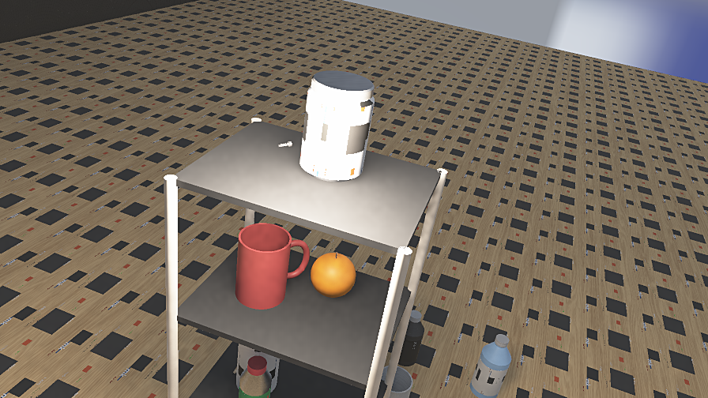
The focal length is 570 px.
Input: Guess how far the mug near [265, 268] is from the lens. A rough figure will do. Tell me briefly.
Output: It's roughly 81 cm from the lens.
Input: depth from camera for the jar near [337, 125]
A rough figure will do. Tell me briefly.
Output: It's about 71 cm away.
Input: Compute the depth difference, pixel [528, 171] minus pixel [426, 185]. A rough figure will do. Tell me briefly.
Output: Pixel [528, 171] is 178 cm farther back.
Input: From where this photo was taken, how far away is the bottle near [255, 379]? A rough figure will do. Tell me briefly.
Output: About 89 cm from the camera.
Input: Which is the more distant of pixel [426, 196] and pixel [122, 204]? Tell me briefly.
Output: I think pixel [122, 204].
